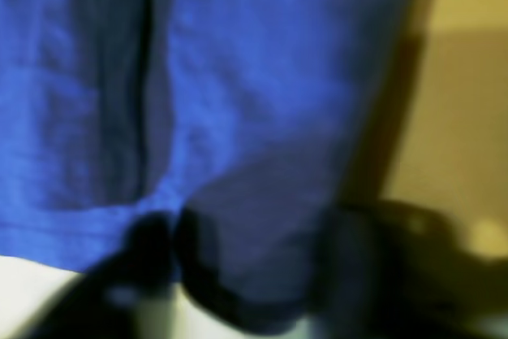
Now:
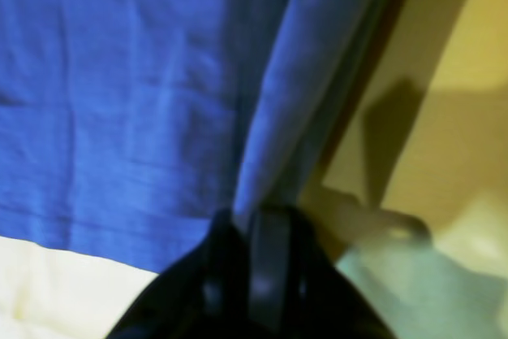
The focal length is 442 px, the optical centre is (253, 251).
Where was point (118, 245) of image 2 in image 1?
[26, 243]
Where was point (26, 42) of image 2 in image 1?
out of view
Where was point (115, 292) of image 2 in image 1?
[30, 292]
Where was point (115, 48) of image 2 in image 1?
out of view
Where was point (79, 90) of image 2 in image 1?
out of view
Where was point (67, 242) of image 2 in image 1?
out of view
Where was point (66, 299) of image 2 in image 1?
out of view
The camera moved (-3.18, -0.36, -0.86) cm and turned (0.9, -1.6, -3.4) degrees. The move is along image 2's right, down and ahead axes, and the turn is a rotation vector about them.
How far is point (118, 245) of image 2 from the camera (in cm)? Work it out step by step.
Same point in image 1: (26, 243)
Lens distortion: small
With the camera's turn undone = (26, 243) rotated by (-0.9, 1.6, 3.4) degrees = (42, 237)
Shift in x = 42 - 118 = -76 px
Pixels from centre = 42 - 253 = -211 px
Depth = (focal length * move right - pixels from centre * move ahead) / shift = (442 * (-3.18) - (-211) * (-0.86)) / (-76) = (-1405.56 - 181.46) / (-76) = -1587.02 / (-76) = 20.9 cm
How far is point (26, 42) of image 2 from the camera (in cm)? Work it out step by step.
Same point in image 1: out of view, so can't triangulate
Depth by eye ≈ 20.2 cm
